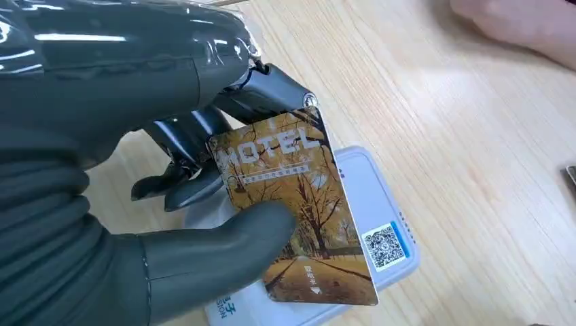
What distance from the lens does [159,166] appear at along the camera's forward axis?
0.549 ft

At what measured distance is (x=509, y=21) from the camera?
247 mm

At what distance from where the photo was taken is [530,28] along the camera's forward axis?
251 millimetres

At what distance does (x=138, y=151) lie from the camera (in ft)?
0.553

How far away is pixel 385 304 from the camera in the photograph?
0.162 meters

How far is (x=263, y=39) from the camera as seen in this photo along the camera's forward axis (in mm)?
207

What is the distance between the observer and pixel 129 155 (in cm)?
16.7

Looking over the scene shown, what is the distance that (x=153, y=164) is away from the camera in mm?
167
